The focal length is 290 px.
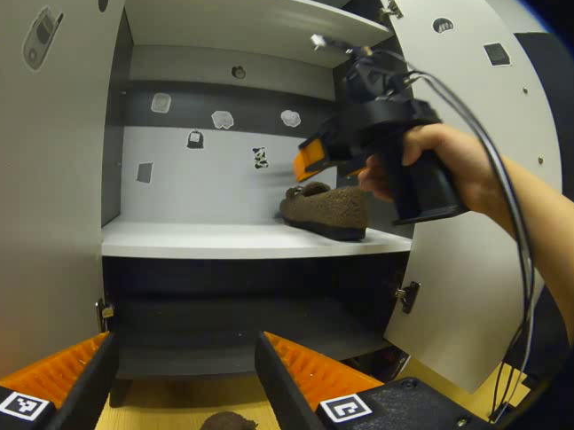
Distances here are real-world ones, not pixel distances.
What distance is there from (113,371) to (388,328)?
44.1 centimetres

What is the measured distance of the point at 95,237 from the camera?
0.767ft

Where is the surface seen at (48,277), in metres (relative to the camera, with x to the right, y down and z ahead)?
(-0.143, 0.047, 0.125)

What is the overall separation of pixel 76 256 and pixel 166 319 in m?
0.289

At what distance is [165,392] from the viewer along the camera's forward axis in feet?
1.164

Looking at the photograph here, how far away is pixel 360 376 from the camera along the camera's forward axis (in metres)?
0.099

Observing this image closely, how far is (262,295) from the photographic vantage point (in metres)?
0.575

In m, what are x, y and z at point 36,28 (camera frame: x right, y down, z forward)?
(-0.109, -0.111, 0.068)

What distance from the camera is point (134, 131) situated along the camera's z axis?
0.470 m

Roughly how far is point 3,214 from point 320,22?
0.561 meters

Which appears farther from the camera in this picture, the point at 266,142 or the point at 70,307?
the point at 266,142

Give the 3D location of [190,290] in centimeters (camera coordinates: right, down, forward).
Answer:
(-19.3, 18.0, 54.4)

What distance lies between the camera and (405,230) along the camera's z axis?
1.480ft

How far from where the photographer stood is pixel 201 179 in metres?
0.546

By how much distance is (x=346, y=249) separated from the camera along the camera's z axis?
1.215 feet

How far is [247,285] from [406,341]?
363mm

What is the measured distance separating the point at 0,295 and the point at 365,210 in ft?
1.265

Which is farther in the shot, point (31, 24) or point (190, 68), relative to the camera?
point (190, 68)

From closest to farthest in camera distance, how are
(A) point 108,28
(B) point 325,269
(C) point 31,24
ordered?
(C) point 31,24
(A) point 108,28
(B) point 325,269

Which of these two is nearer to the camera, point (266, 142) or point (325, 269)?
point (266, 142)

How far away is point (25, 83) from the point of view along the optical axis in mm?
76

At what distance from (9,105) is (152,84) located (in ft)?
1.599

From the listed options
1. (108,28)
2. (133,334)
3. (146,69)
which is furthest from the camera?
(146,69)
